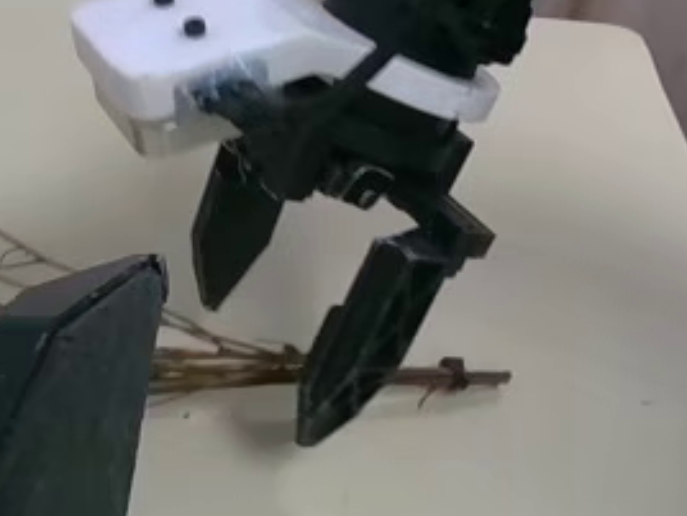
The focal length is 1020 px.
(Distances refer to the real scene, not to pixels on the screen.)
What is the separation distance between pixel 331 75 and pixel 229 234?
0.255ft

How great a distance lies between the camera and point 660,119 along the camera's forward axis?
1.774 feet

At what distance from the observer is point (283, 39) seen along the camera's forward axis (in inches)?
10.23

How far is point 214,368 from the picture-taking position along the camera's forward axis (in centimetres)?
33.2

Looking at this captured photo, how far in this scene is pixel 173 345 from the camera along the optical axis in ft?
1.184

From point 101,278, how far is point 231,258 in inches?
9.40

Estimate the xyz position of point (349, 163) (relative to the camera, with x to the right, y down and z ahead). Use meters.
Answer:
(0.002, -0.027, 0.290)

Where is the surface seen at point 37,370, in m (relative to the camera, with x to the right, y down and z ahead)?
(-0.022, 0.008, 0.075)

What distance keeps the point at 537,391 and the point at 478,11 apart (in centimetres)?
14.8

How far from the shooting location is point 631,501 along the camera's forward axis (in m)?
0.327

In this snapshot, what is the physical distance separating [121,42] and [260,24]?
35mm

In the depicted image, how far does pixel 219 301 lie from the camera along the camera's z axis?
34.4 cm

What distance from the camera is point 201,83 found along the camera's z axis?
9.97 inches

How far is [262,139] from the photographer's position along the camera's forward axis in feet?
0.904

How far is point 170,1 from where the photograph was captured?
265 millimetres

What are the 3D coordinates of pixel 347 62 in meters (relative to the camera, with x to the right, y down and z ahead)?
(0.001, -0.052, 0.271)
